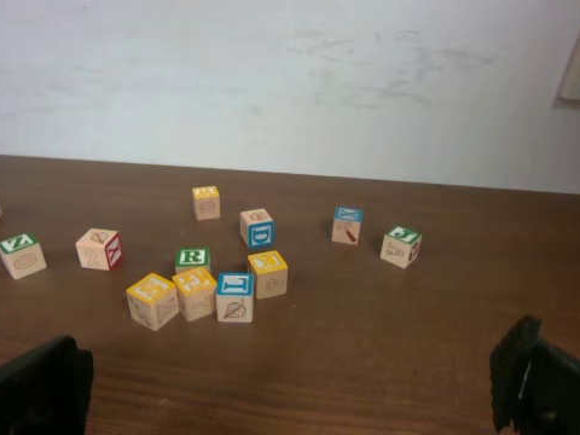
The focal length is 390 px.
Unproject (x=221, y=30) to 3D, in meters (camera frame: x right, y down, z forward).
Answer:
(-0.094, -0.257, 0.534)

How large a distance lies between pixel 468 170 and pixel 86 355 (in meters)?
0.62

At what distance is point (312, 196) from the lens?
565mm

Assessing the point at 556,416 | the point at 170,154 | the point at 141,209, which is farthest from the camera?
the point at 170,154

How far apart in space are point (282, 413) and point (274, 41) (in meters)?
0.46

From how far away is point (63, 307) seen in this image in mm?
343

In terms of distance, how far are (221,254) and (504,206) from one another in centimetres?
40.7

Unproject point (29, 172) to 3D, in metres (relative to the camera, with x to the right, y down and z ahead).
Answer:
(-0.407, -0.071, 0.592)

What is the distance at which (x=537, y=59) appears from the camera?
0.52m

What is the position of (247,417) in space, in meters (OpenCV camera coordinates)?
(-0.029, 0.136, 0.264)

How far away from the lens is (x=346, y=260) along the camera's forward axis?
16.89 inches

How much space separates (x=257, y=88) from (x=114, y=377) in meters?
0.43

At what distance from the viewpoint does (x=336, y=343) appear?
1.069ft

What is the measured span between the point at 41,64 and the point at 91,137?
0.407ft

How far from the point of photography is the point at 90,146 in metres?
0.64

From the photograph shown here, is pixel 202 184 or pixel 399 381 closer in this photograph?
pixel 399 381

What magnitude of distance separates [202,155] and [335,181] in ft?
0.71

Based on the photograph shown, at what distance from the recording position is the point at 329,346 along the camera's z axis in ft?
1.06

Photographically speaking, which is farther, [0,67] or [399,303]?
[0,67]

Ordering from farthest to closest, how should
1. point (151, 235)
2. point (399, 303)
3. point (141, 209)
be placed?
point (141, 209), point (151, 235), point (399, 303)

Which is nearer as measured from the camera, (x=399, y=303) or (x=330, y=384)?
(x=330, y=384)

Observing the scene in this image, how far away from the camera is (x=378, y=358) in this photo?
1.032 feet

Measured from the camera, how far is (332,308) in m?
0.36
